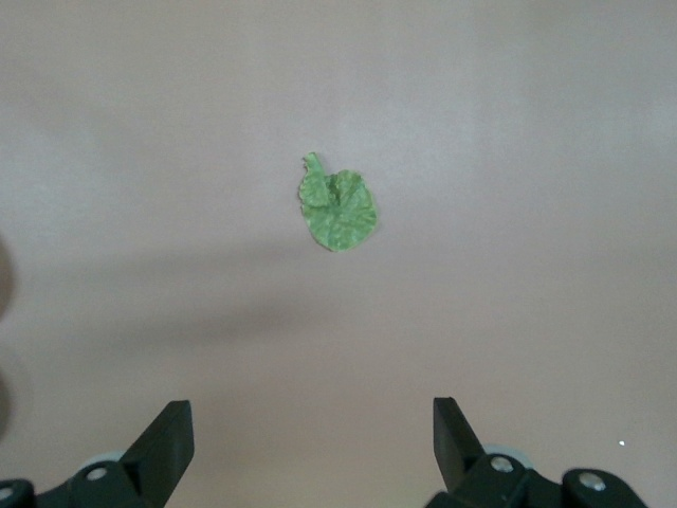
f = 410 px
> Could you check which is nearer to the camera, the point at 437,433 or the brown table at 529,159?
The point at 437,433.
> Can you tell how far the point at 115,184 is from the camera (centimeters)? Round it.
58 centimeters.
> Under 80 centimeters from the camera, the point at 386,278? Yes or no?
Yes.
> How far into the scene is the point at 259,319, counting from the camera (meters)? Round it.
0.62 meters.
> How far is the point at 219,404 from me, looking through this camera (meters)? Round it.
0.63 meters.
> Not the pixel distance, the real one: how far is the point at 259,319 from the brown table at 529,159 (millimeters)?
468 millimeters.
